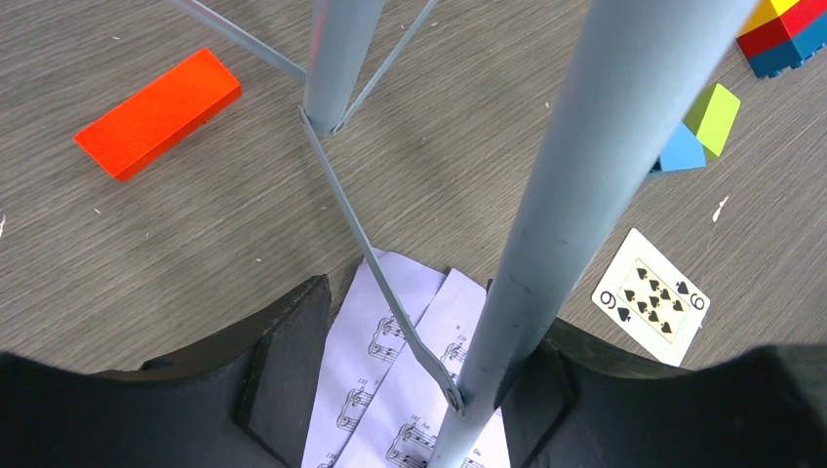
pos of the orange bar relative to cam, x forward, y right, z down, in centimetres [20.5, -11.7, -6.3]
What is the 3D position of the playing card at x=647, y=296 relative to the camera, given as x, y, z in centimetres with axes x forward, y right, z down? [29.4, 16.4, 4.3]
